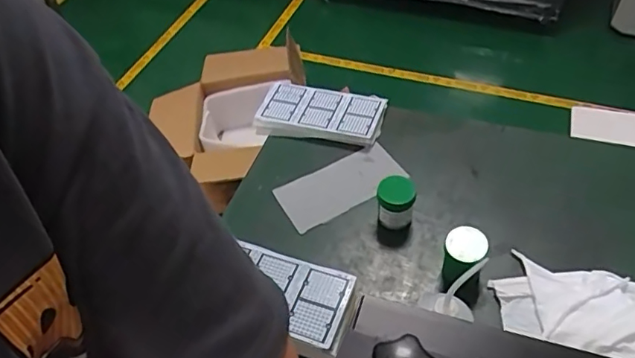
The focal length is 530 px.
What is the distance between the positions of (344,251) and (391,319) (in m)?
0.539

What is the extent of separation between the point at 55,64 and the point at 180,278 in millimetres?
109

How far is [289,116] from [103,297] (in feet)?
2.984

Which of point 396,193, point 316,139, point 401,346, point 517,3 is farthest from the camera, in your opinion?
point 517,3

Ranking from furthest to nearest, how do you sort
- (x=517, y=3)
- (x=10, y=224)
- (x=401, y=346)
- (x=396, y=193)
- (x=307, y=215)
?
(x=517, y=3), (x=307, y=215), (x=396, y=193), (x=401, y=346), (x=10, y=224)

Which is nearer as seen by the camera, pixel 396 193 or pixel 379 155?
pixel 396 193

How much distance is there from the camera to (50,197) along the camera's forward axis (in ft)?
0.673

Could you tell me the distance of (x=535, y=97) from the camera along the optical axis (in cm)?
225.1

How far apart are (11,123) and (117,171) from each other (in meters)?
0.048

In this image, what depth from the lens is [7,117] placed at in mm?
191

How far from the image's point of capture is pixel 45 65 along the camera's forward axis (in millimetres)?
207

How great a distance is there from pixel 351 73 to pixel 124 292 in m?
2.493

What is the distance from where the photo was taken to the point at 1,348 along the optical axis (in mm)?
193

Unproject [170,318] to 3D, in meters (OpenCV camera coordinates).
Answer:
(-0.070, 0.066, 0.250)

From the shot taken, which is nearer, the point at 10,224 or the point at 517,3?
the point at 10,224

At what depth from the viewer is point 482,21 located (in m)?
2.612

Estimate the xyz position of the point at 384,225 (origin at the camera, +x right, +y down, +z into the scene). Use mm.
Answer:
(116, 81, 911)

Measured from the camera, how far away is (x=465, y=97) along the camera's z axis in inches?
93.67

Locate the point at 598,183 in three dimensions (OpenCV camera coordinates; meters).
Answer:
(0.538, 0.009, 1.011)

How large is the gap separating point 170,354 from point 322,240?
26.32 inches

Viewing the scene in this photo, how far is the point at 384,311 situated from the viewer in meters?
0.366

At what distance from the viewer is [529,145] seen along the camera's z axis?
1058 millimetres

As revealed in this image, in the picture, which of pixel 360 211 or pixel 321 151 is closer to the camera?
pixel 360 211
